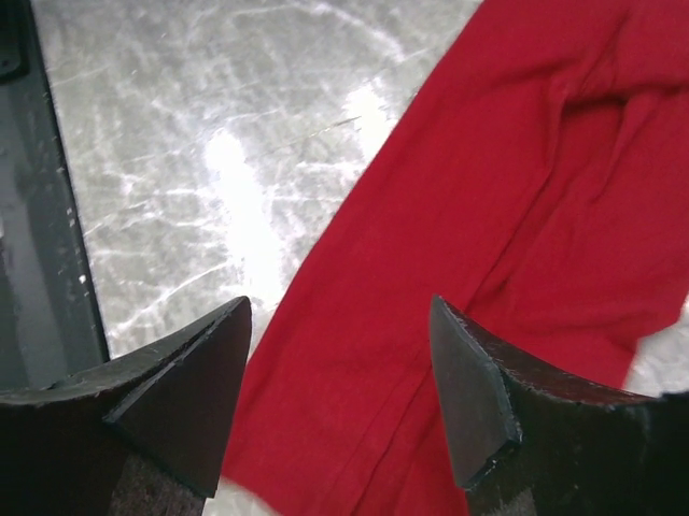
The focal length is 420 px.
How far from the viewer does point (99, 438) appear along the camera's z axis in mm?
62

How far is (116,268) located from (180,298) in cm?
6.4

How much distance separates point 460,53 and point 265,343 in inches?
11.10

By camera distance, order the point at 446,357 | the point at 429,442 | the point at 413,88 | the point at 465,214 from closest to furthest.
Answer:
the point at 446,357, the point at 429,442, the point at 465,214, the point at 413,88

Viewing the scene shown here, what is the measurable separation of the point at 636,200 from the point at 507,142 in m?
0.104

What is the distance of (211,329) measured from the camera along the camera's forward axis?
0.111 meters

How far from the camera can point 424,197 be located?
1.083 feet

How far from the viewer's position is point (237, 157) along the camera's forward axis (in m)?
0.359

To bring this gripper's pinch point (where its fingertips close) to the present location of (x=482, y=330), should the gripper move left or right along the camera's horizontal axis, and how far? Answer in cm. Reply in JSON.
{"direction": "right", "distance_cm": 4.0}

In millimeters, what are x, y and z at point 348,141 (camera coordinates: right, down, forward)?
(-4, -95, 350)

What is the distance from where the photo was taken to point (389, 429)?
30.5cm

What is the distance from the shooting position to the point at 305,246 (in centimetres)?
33.9

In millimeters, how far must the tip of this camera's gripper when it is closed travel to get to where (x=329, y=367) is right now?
180

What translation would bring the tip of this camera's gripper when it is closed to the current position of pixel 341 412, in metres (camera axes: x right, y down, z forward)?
(-0.003, 0.096, 0.161)

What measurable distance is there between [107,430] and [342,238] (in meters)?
0.273

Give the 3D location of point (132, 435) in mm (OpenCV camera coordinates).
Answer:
(-37, 31, 71)

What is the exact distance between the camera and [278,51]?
0.372 meters

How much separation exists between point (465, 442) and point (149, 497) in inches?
2.70

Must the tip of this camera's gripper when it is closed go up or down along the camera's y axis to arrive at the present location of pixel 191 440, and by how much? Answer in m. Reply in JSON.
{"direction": "down", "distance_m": 0.024}

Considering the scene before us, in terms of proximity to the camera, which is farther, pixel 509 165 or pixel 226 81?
pixel 226 81

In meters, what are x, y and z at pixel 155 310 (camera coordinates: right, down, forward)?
(-0.161, 0.044, 0.343)

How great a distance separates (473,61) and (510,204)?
0.407 feet

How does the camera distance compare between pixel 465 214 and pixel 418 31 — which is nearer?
pixel 465 214

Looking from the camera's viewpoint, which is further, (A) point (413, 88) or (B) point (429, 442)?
(A) point (413, 88)

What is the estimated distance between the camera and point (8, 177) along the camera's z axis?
0.377m

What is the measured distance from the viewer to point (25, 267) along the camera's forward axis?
0.359 meters

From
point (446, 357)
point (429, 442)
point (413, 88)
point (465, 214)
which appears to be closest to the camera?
point (446, 357)
